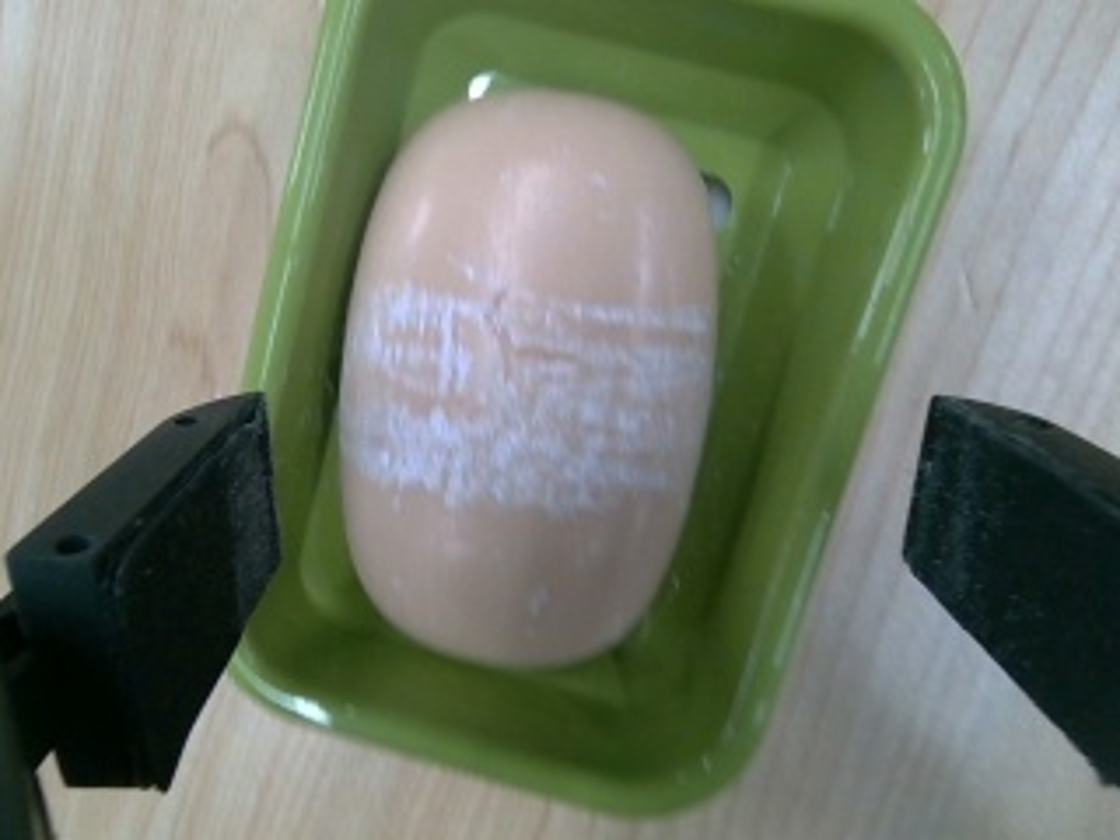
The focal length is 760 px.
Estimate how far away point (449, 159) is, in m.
0.105
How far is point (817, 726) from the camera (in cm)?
15.2
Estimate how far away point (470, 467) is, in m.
0.106
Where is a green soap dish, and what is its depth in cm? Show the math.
Location: (855, 211)
Edges: (264, 296), (861, 429)
Apparent size = sqrt((861 - 264)^2 + (429 - 296)^2) = 612 px
Real size ≈ 8.8 cm
Depth = focal length * real size / apparent size = 760 * 8.8 / 612 = 10.9 cm
